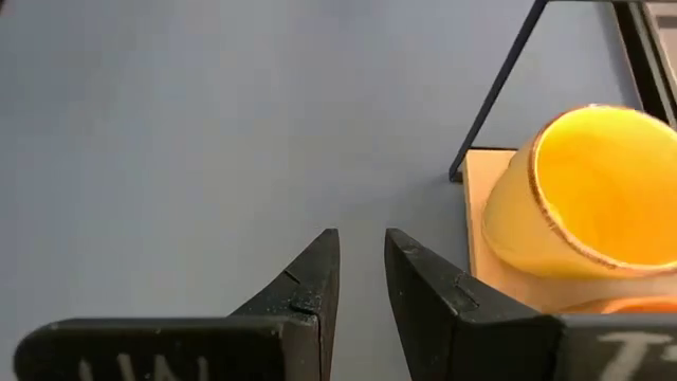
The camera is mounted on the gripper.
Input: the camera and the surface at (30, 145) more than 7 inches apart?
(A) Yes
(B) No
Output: A
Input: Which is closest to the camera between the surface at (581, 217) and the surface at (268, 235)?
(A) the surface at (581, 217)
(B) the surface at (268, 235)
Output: A
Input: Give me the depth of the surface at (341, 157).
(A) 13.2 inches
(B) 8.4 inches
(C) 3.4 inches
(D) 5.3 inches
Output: A
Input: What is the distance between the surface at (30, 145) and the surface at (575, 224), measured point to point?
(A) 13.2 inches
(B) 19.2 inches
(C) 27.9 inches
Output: B
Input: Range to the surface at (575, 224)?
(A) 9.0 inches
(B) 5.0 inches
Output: A
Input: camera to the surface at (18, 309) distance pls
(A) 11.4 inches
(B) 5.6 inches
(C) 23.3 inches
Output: A
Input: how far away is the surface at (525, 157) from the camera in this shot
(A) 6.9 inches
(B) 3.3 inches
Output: A
